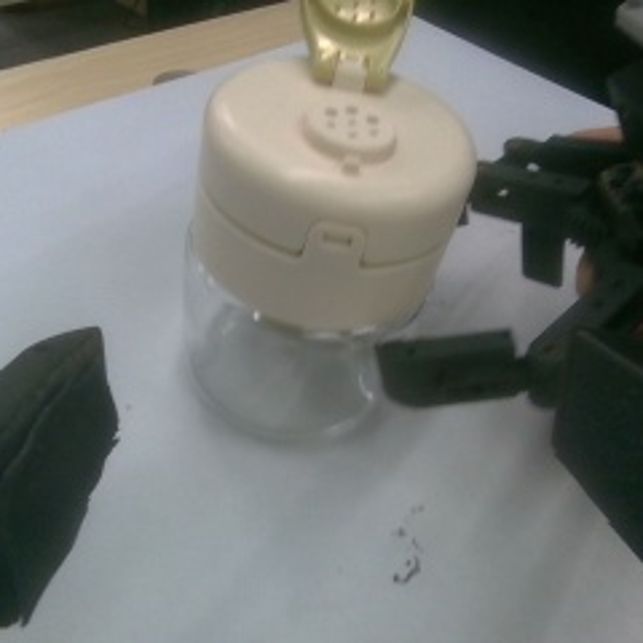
Does the cream-lidded jar come in narrower than 3.1 centimeters? Answer yes or no.
No.
How do I get the yellow lid near [352, 28] to the location of the cream-lidded jar near [336, 159]? Answer in camera directions: left/right, up/down, forward/back. (Unit: cm) Positive means right and up and forward.
[-0.6, -4.0, -1.5]
